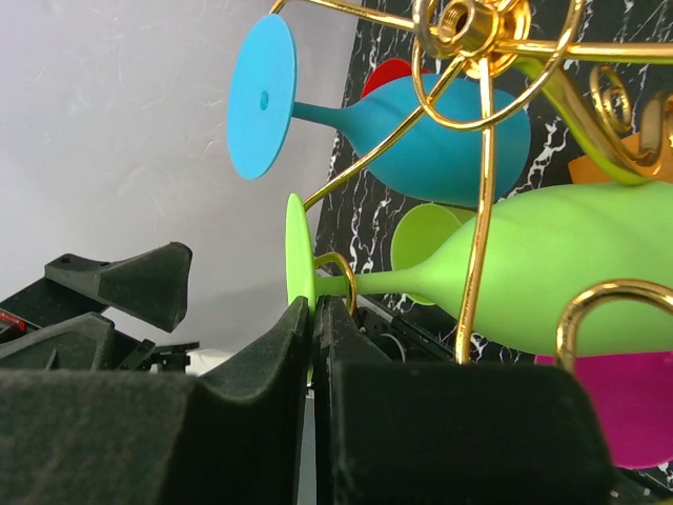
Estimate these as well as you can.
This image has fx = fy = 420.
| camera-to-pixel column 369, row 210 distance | 0.649 m |
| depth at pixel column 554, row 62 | 0.103 m |
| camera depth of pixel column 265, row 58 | 0.191 m |
